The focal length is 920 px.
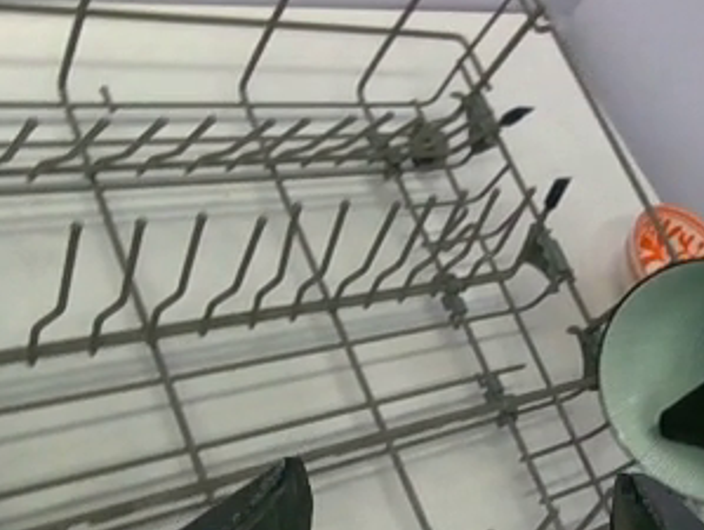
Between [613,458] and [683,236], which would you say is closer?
[613,458]

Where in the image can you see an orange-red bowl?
(672,239)

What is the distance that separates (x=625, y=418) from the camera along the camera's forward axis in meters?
0.402

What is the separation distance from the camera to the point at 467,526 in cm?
52.3

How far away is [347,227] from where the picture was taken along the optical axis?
0.607 meters

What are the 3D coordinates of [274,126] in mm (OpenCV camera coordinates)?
(-48, -89, 629)

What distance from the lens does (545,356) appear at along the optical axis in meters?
0.608

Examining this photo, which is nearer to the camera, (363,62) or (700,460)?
(700,460)

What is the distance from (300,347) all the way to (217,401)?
61mm

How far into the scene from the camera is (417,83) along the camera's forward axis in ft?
2.338

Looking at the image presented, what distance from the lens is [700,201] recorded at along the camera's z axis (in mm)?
842

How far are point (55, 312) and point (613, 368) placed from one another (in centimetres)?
25.8

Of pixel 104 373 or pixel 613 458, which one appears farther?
pixel 613 458

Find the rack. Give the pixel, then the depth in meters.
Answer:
(217,161), 0.578 meters

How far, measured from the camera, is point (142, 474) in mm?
473

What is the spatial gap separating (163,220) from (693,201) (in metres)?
0.517

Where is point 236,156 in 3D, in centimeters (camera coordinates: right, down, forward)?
(-6.9, -6.6, 60.1)

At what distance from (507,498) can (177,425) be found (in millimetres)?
198

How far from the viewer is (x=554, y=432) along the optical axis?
579 mm
